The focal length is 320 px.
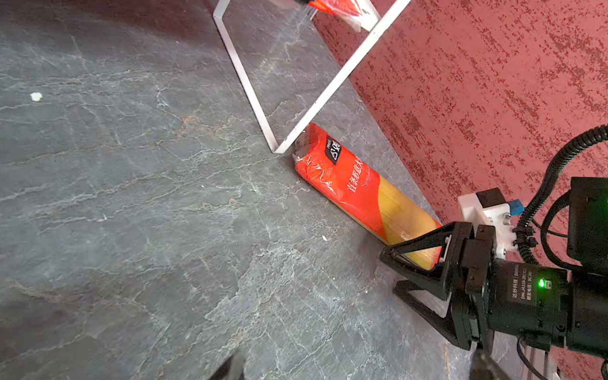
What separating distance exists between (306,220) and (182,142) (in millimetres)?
126

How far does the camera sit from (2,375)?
0.530 feet

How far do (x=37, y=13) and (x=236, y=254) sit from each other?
22.6cm

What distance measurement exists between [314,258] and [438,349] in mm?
173

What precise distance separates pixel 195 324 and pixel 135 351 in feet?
0.11

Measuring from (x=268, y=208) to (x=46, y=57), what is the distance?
0.613 ft

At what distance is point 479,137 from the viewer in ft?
1.66

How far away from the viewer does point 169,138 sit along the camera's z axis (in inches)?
11.07

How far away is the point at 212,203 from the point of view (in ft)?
0.89

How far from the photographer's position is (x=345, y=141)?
1.497ft

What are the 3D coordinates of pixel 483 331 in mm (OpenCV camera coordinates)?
(150, 111, 245)

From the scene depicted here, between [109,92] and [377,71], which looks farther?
[377,71]

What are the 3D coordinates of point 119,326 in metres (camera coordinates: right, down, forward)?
(-0.097, 0.069, 0.193)

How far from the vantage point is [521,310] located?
8.57 inches

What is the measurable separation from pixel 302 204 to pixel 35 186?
19.3 centimetres

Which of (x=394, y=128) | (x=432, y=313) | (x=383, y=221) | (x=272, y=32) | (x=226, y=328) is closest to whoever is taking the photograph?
(x=226, y=328)

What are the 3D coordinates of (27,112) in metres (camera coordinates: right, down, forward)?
(-0.168, -0.045, 0.231)

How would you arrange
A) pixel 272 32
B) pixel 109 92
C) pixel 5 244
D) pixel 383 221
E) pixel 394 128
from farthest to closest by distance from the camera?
pixel 394 128 > pixel 272 32 > pixel 383 221 > pixel 109 92 > pixel 5 244

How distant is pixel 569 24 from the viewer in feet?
1.31

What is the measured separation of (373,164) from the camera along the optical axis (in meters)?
0.47

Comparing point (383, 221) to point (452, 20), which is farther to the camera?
point (452, 20)

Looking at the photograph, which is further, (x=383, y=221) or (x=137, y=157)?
(x=383, y=221)

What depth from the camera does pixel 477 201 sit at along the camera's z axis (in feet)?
1.03
